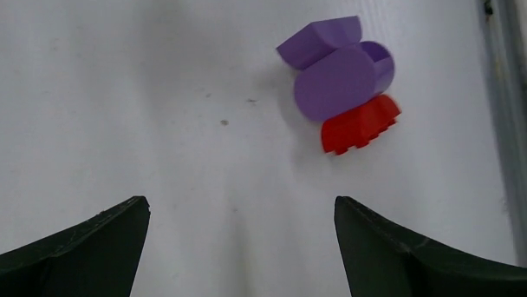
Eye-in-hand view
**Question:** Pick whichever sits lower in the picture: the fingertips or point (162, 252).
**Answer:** point (162, 252)

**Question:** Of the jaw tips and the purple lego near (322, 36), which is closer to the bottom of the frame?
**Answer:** the jaw tips

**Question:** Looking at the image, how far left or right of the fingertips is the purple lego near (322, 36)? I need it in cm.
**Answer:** right 4.9

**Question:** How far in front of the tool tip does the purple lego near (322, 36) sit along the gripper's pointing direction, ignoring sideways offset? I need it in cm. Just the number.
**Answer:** 10.8

